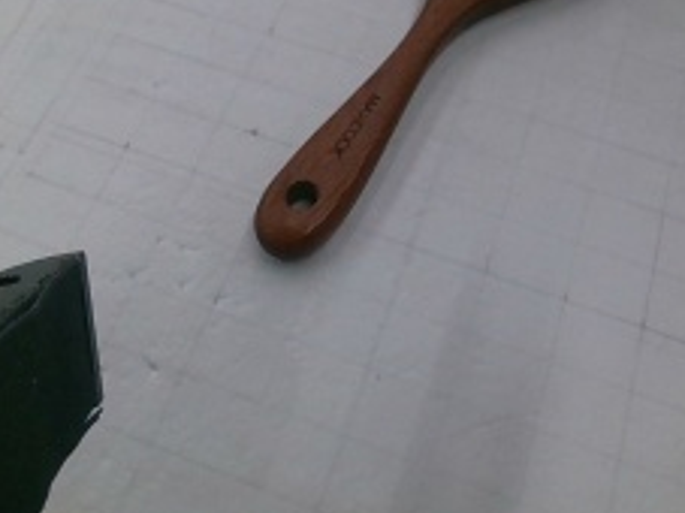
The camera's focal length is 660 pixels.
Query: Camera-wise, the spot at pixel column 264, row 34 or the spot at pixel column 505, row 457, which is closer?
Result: The spot at pixel column 505, row 457.
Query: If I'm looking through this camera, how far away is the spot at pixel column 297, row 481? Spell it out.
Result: One hundred seventy-one millimetres.
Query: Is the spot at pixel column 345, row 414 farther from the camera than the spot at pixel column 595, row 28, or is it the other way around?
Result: The spot at pixel column 595, row 28.
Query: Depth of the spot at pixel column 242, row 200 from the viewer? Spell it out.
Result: Two hundred two millimetres.
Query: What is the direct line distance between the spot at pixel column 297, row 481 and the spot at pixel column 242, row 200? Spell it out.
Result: Eighty-four millimetres.
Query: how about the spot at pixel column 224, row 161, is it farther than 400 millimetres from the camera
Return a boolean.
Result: False
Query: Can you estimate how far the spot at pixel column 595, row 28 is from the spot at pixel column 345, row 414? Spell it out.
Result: One hundred sixty-four millimetres.
